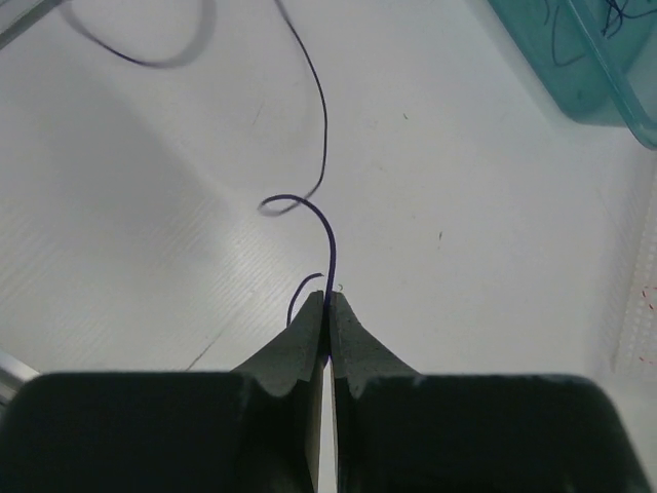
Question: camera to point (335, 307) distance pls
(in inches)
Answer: Roughly 4.7 in.

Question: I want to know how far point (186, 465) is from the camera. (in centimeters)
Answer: 2.8 cm.

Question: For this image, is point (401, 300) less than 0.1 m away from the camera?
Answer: no

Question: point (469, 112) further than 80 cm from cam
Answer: no

